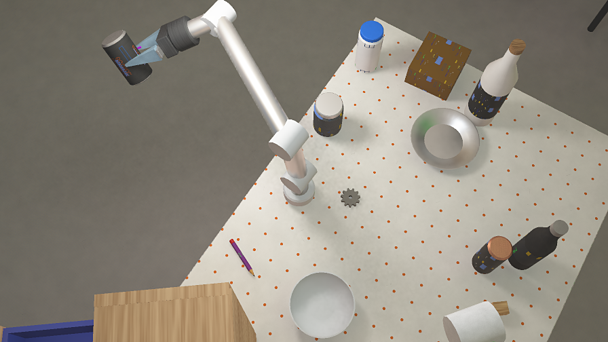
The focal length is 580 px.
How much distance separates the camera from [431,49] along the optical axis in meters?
1.50

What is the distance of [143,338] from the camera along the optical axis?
0.81 metres

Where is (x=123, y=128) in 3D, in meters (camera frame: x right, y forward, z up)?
(-0.709, 2.299, 0.167)

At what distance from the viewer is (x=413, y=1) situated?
8.359 ft

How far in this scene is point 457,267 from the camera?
1350 mm

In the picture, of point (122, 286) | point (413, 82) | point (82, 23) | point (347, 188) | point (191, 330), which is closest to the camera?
point (191, 330)

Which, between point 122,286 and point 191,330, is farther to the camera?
point 122,286

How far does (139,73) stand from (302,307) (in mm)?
677

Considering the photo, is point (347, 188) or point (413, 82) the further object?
point (413, 82)

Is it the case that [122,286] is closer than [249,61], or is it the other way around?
[249,61]

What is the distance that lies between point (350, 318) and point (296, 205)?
11.64 inches

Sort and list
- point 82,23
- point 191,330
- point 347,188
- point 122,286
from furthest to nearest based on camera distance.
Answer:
point 82,23, point 122,286, point 347,188, point 191,330

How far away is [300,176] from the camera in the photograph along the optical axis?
1287mm

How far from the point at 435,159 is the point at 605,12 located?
1.42m

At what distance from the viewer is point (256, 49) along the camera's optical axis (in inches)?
96.29

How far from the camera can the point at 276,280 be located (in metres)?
1.34

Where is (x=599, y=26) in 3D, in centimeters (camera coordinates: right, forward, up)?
(126.3, 249.9, 61.9)

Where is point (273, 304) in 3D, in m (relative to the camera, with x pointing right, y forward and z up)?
(-0.068, 1.316, -0.300)

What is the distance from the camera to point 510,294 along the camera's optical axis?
1.33 metres

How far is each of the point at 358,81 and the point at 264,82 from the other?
1.257ft

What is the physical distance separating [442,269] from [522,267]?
179 millimetres

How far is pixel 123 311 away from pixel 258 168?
1.42 meters

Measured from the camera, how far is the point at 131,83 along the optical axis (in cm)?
142.9
